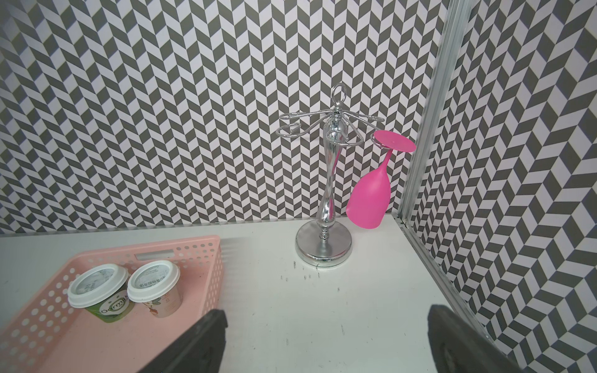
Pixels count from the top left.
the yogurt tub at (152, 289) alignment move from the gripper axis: 26.5 cm to the left, 18.9 cm down
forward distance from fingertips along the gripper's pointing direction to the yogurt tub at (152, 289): 17.2 cm
